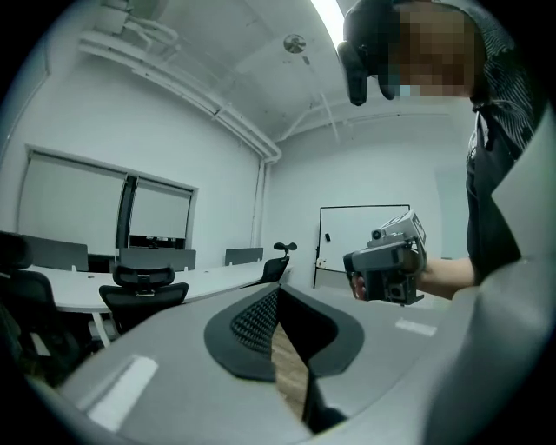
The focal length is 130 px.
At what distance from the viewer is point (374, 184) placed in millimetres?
1681

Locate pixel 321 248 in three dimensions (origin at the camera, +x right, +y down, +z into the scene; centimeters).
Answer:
(64.2, 40.9, 180.8)

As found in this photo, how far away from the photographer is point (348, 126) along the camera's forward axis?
173.4 cm

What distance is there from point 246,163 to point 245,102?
46.01 inches

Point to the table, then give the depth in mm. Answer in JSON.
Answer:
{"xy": [195, 281], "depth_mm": 1112}

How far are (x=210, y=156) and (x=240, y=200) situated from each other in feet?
2.706

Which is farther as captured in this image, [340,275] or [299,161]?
[299,161]

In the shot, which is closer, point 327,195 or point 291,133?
point 327,195

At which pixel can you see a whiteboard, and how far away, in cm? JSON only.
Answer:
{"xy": [360, 230], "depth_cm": 157.1}

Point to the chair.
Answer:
(143, 291)

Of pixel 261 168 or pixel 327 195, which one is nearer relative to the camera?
pixel 327 195

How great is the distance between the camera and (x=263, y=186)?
8.507 ft

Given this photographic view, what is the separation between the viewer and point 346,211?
1712 mm

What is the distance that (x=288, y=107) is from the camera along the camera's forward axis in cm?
200.7

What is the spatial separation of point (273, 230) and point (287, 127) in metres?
2.217

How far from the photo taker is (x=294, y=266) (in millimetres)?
2160

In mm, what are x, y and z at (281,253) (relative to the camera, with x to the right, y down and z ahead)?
(84, 605, 2312)

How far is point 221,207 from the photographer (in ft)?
6.031

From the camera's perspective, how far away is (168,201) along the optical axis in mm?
1362

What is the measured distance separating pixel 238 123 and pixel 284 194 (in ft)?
4.773
